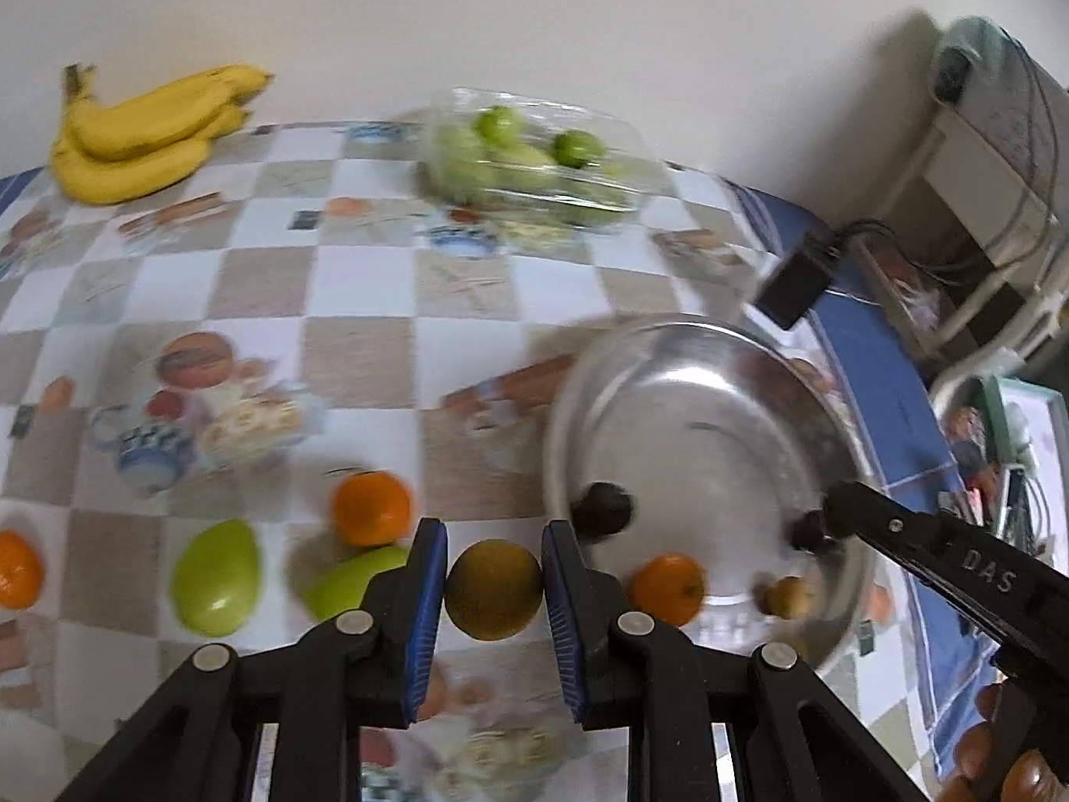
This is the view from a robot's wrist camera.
[request] From the camera, how far is the bowl seen at (684,411) (centimetres)?
[reply] 28.3 cm
[request] Determine the physical width of the orange seen at (370,510). Give it in centimetres.
[reply] 3.4 cm
[request] Can you tell how far the green fruit seen at (214,584) is from the camera (centimetres)?
[reply] 15.7 cm
[request] How far does the camera sit from the orange seen at (370,510) (centimetres)?
[reply] 18.8 cm
